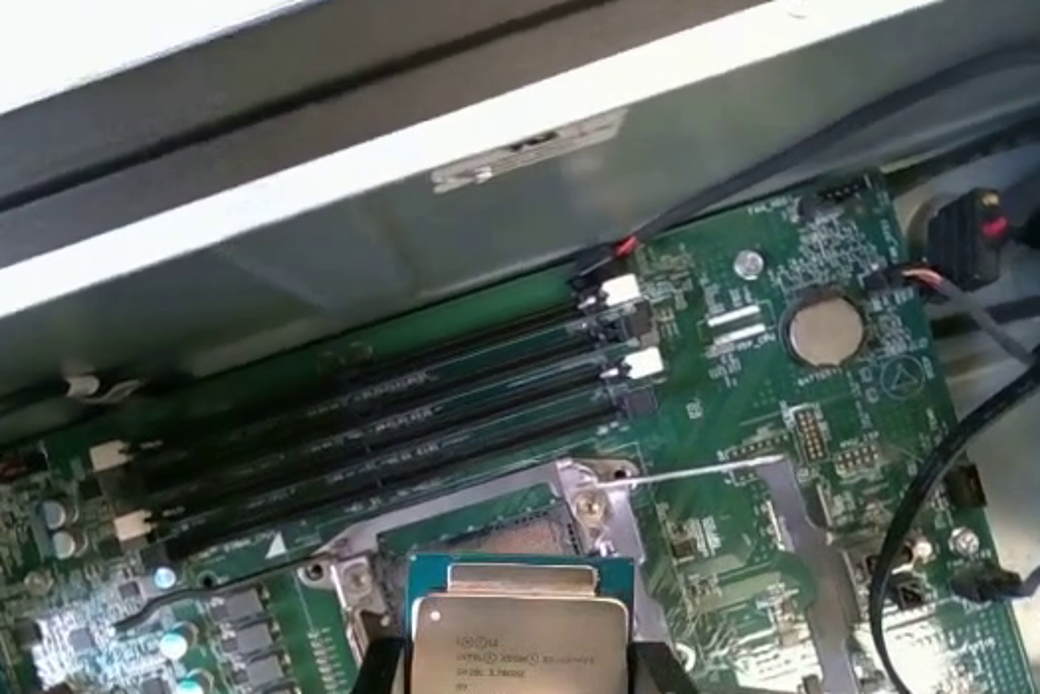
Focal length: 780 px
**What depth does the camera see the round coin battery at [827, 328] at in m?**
0.217 metres.

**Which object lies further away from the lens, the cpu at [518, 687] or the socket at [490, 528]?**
The socket.

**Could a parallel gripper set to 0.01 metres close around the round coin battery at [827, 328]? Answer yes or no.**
No.

